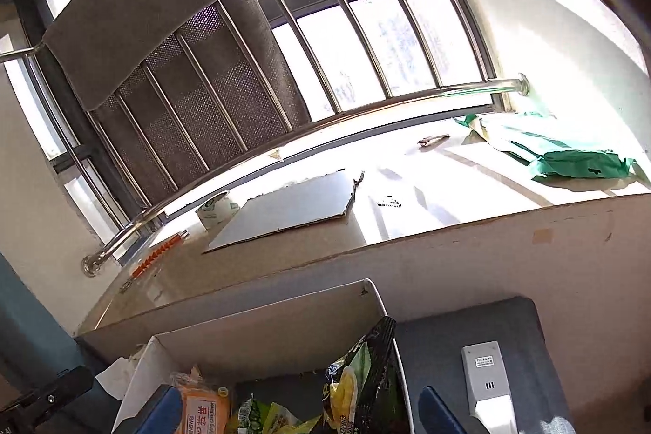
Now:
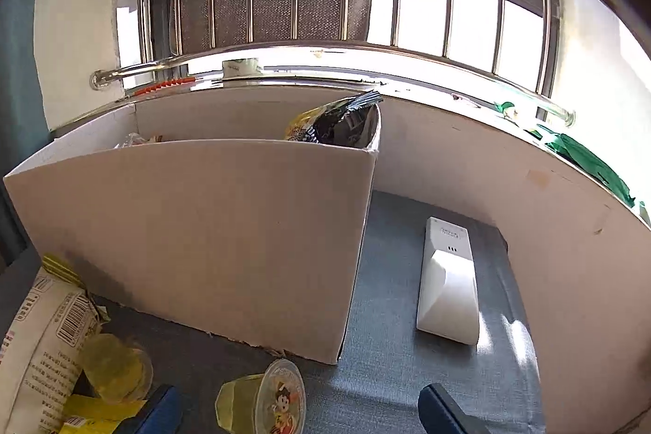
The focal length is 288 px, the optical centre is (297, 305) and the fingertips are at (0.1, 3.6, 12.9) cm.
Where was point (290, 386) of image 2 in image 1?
out of view
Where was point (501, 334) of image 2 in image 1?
out of view
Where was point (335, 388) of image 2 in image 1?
out of view
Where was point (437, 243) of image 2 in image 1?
[475, 388]
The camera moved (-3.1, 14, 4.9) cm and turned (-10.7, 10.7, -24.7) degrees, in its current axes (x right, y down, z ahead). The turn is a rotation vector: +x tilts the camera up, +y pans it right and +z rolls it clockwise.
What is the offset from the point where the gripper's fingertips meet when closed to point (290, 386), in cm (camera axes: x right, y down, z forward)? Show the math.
Match in image 1: out of view, so can't triangulate
Estimated depth ~ 12.5 cm
Right of the camera = (x - centre x) * depth / focal length = (290 - 297) * 12.5 / 288 = -0.3 cm
Down from the camera = (y - centre y) * depth / focal length = (386 - 305) * 12.5 / 288 = 3.5 cm
From the fingertips = (right, down, depth) - fingertips = (-0.3, 3.5, 12.5) - (0.1, 3.6, 12.9) = (-0.4, -0.1, -0.4) cm
Between the fingers? yes
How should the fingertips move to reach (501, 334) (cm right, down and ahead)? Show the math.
Match in image 1: out of view, so can't triangulate
Estimated depth ~ 17.5 cm
Right of the camera ~ 15.3 cm
Down from the camera ~ 2.2 cm
From the fingertips = (right, down, depth) - fingertips = (15.3, 2.2, 17.5) - (0.1, 3.6, 12.9) = (15.2, -1.4, 4.6) cm
Between the fingers? no
